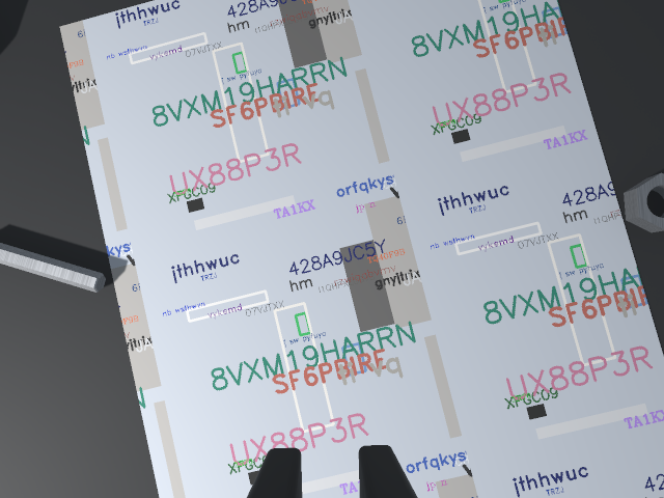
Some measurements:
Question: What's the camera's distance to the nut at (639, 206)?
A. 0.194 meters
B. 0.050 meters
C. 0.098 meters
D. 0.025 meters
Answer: A

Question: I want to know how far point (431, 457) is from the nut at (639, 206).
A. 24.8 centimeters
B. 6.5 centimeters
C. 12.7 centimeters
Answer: C

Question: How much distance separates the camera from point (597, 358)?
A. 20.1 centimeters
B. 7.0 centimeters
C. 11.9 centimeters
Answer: A

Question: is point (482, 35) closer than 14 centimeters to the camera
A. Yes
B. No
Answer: B

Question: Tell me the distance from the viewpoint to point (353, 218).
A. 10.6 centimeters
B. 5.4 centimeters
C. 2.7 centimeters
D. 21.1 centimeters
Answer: D

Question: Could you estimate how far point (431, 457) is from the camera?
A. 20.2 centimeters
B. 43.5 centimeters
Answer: A

